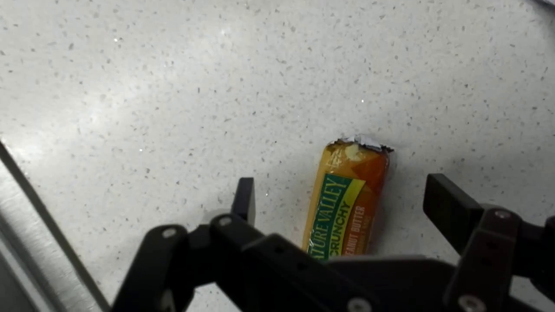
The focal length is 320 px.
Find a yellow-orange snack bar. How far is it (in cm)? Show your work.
Pixel: (355, 157)
Edges: (313, 190), (376, 206)
Size in pixels = √((376 - 313)² + (206 - 190)²) = 65 px
Physical size ≈ 4.0 cm
Distance = focal length × physical size / size in pixels = 320 × 4.0 / 65 = 19.7 cm
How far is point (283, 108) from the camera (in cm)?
21.4
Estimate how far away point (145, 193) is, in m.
0.219
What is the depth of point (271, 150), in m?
0.217
